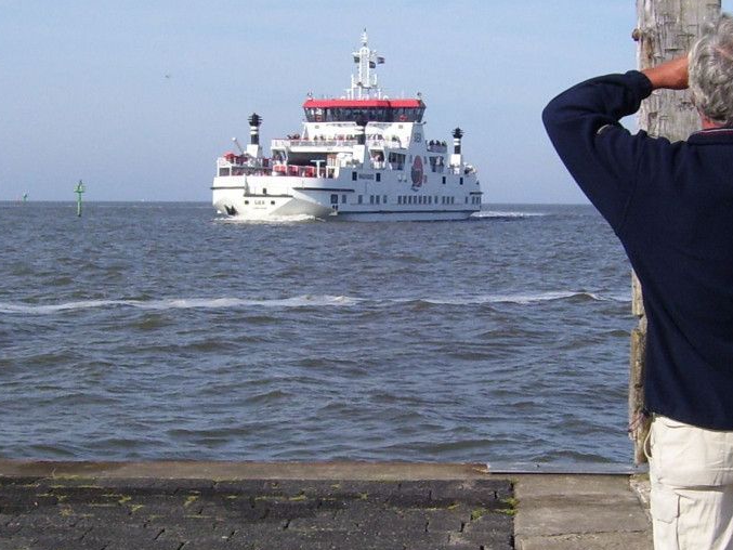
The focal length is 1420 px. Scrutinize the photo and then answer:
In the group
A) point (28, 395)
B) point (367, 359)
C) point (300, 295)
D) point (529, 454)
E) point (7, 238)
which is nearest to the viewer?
point (529, 454)

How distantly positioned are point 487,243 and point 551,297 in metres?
28.8

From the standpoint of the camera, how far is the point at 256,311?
72.7ft

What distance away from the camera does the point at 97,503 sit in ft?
17.5

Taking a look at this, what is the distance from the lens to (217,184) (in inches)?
2608

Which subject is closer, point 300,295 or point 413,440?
point 413,440

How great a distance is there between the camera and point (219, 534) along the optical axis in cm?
489

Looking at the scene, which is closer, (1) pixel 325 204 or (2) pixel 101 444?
(2) pixel 101 444

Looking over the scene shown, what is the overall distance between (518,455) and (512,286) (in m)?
19.3

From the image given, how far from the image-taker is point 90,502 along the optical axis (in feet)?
17.6

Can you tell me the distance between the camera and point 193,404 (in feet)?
41.1

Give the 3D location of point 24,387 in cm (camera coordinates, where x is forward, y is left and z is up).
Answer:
(1371, 329, -108)

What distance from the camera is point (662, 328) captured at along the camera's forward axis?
2736 millimetres

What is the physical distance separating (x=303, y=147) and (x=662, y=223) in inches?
2602

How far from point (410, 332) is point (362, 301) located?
221 inches

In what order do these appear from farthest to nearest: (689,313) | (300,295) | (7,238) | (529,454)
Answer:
(7,238), (300,295), (529,454), (689,313)

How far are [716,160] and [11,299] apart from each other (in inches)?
908

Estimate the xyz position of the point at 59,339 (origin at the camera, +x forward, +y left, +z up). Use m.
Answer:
(17.89, 3.86, -0.81)

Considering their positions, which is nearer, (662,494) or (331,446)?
(662,494)

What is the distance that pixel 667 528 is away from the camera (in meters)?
2.72

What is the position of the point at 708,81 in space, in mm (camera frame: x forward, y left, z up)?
(2625, -636, 359)

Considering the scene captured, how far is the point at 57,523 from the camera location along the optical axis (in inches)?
199

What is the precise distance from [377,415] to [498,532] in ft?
23.0
